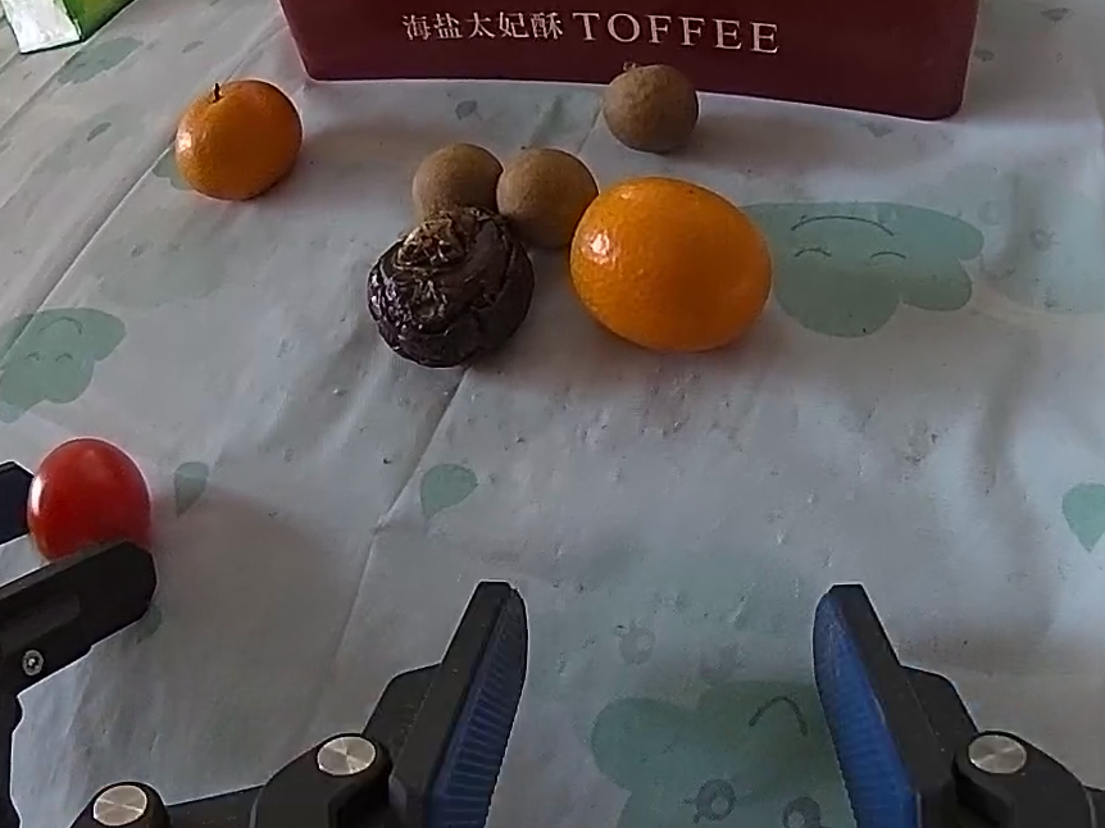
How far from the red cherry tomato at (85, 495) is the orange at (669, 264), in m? 0.130m or so.
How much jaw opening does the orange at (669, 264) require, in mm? roughly 40mm
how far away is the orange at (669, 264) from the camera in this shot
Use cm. Close to 14.7cm.
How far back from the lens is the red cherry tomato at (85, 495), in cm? The camera is 13.0cm from the red cherry tomato at (85, 495).
